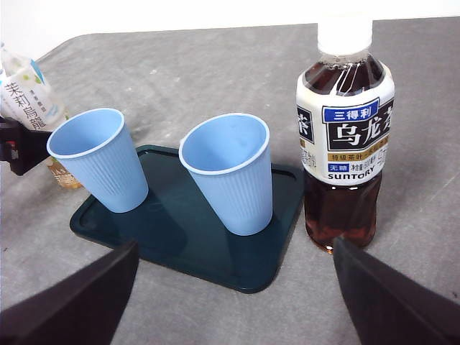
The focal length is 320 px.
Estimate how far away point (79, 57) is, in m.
0.780
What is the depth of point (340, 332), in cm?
26.2
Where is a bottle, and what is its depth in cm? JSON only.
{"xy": [346, 91], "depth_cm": 19.4}
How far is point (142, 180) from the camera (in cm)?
38.6
